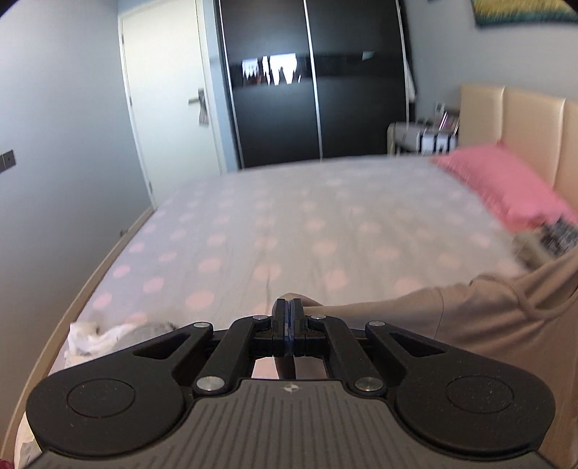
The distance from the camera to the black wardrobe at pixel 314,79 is 210.8 cm.
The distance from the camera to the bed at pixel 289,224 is 90.1 cm.
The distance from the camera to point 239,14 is 173.6 cm.
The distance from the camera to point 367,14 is 178.2 cm.
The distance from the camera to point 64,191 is 124.0 cm.
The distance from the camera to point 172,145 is 225.1 cm.
